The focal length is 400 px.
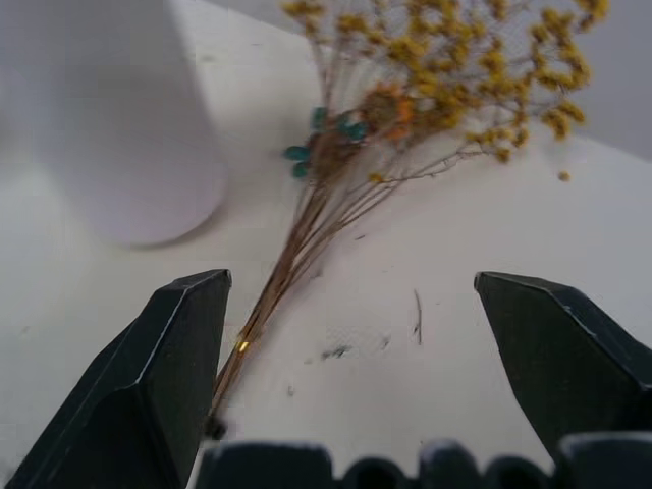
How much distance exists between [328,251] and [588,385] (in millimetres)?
174

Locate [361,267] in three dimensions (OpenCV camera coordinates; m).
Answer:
(0.023, 0.014, 0.234)

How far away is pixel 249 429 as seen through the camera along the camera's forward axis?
0.178m

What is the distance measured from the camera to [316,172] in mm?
244

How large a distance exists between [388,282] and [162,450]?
0.179 metres

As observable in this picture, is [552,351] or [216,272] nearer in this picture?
[552,351]

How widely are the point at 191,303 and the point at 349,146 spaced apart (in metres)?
0.189

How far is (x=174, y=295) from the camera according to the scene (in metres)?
0.076

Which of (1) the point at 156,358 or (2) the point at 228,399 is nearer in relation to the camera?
(1) the point at 156,358

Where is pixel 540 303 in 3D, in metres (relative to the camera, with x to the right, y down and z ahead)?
(0.043, 0.012, 0.078)

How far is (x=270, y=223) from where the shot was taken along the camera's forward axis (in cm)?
23.2

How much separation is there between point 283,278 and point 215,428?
7.8 cm

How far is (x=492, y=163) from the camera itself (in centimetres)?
28.4

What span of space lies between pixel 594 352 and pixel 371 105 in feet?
0.739

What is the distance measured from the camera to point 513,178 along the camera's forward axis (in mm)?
281

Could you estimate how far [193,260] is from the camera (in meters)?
0.215

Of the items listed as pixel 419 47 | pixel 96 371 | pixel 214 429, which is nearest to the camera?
pixel 96 371

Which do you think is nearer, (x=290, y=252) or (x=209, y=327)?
(x=209, y=327)

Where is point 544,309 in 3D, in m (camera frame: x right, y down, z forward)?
(0.043, 0.013, 0.077)

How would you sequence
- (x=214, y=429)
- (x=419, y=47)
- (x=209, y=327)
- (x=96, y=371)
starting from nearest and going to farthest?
1. (x=96, y=371)
2. (x=209, y=327)
3. (x=214, y=429)
4. (x=419, y=47)

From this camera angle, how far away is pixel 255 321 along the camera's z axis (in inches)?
7.58

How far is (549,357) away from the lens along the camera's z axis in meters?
0.075

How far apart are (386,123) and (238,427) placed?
194 mm
